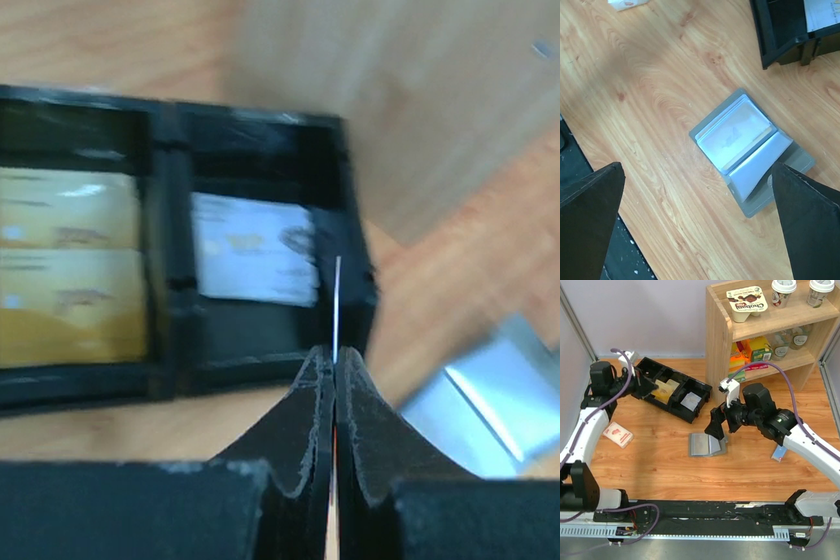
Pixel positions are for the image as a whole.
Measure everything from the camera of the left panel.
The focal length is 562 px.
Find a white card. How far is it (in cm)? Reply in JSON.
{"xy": [254, 249], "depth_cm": 40.7}
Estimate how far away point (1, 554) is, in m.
0.030
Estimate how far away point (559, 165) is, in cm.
58.7
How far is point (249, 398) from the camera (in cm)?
38.2
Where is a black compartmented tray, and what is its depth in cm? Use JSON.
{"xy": [169, 301], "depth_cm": 30.7}
